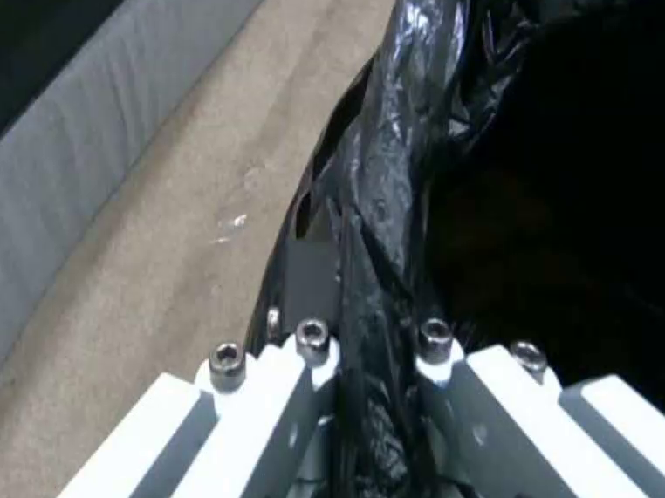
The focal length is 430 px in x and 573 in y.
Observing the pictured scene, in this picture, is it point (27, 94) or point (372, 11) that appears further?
point (372, 11)

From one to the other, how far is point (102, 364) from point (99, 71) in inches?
10.70

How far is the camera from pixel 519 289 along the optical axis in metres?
0.257

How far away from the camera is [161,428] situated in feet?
0.244

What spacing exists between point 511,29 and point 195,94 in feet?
2.249

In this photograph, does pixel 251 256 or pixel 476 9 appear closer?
pixel 476 9

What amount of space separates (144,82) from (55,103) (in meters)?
0.163

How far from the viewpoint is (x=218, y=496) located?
63 mm

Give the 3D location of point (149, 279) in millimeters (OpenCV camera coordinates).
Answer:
(-246, 31, 561)

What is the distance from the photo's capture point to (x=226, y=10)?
0.781m

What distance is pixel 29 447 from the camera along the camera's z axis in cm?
44.5

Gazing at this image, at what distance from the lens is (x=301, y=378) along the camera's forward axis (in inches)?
3.47

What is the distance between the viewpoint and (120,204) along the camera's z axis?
613mm

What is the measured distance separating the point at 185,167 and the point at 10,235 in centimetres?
26.9

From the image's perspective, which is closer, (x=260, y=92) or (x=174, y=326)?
(x=174, y=326)

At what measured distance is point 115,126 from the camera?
56.8 cm

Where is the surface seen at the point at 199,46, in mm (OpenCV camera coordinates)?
(-233, -266, 727)
